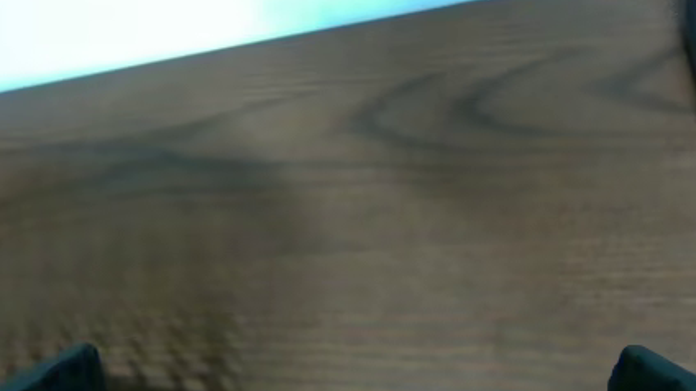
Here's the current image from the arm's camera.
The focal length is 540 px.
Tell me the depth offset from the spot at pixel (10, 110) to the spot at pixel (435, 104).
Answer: around -0.131 m
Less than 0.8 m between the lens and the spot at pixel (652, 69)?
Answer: yes
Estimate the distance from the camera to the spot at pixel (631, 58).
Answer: around 0.400 m
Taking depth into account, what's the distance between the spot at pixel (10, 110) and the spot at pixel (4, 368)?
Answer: around 0.268 m
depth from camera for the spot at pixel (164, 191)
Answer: around 0.474 m
